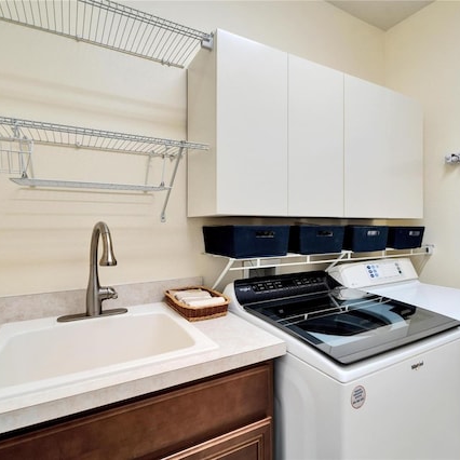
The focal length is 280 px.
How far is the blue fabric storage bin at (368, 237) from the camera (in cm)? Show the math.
Edges: (343, 238), (387, 239)
Real size: about 26.6 cm
Size in pixels = sqrt((387 - 343)^2 + (239 - 238)^2) = 44 px
Distance = focal length * real size / size in pixels = 280 * 26.6 / 44 = 169.3 cm
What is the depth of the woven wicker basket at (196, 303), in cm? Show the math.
Edges: (168, 305), (228, 299)
Real size: about 27.3 cm
Size in pixels = sqrt((228 - 168)^2 + (305 - 299)^2) = 60 px
Distance = focal length * real size / size in pixels = 280 * 27.3 / 60 = 127.4 cm
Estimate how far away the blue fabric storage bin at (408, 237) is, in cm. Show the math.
Edges: (387, 237), (423, 237)
Real size: about 24.8 cm
Size in pixels = 423 - 387 = 36 px
Distance = focal length * real size / size in pixels = 280 * 24.8 / 36 = 192.9 cm
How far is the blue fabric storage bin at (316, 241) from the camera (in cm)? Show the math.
Edges: (289, 239), (343, 240)
Real size: about 29.9 cm
Size in pixels = sqrt((343 - 289)^2 + (240 - 239)^2) = 54 px
Distance = focal length * real size / size in pixels = 280 * 29.9 / 54 = 155.0 cm
